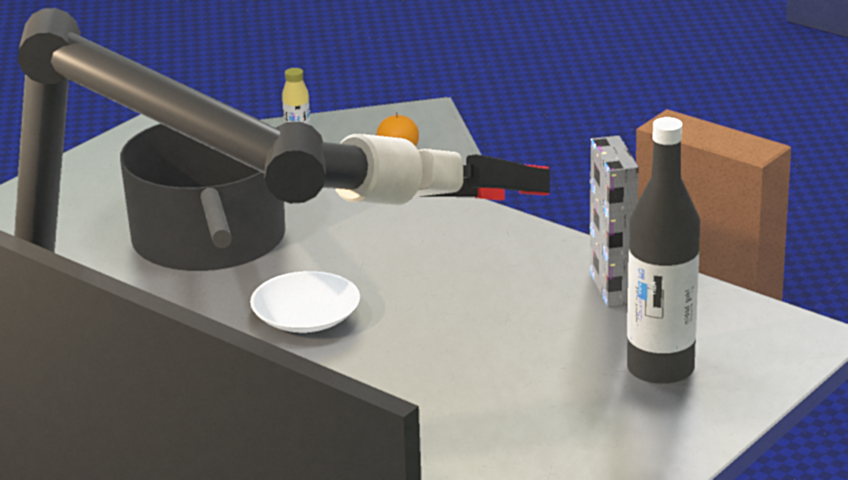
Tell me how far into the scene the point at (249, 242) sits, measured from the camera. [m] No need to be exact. Around 2.7 metres
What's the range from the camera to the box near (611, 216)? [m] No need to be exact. Around 2.5 metres
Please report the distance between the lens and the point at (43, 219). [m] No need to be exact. Around 2.1 metres
